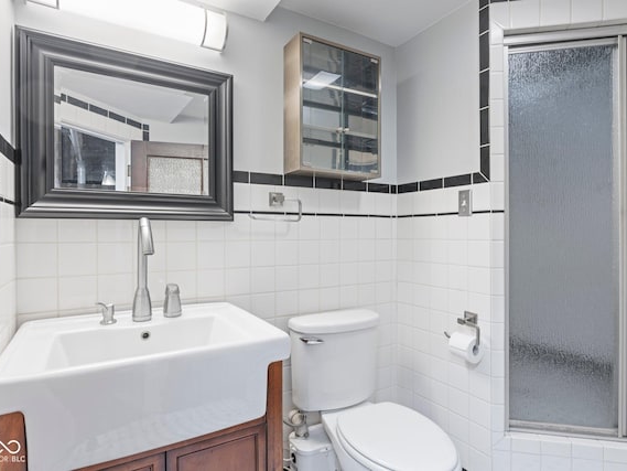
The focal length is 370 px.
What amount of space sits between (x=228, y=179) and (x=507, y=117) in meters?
1.25

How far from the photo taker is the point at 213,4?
1.56 meters

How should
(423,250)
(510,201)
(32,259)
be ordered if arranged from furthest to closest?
(423,250) > (510,201) > (32,259)

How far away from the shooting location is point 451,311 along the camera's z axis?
1784 millimetres

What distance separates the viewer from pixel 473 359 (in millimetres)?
1580

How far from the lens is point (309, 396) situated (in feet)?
5.28

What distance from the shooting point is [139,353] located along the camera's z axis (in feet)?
4.10

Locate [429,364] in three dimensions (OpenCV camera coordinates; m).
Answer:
(0.61, 0.67, 1.90)

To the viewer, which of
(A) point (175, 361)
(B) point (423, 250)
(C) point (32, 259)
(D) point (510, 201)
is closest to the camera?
(A) point (175, 361)

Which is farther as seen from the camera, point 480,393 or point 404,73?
point 404,73

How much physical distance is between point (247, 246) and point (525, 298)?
1.26 m

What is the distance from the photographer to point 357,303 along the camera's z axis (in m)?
1.98

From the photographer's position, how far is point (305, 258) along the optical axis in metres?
1.83

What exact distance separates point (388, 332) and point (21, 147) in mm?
1820

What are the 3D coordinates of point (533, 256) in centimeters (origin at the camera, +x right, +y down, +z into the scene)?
(97, 9, 159)

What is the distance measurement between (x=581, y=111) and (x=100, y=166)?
194 cm

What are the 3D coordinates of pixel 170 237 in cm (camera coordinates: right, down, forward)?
(-57, 1, 150)

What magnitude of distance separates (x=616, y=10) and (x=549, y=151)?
1.90 feet

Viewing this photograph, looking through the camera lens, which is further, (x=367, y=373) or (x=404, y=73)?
(x=404, y=73)

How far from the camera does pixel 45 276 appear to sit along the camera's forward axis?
4.26 ft

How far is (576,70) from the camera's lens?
1538 millimetres

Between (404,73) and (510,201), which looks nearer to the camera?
(510,201)

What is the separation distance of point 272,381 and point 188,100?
3.74 ft
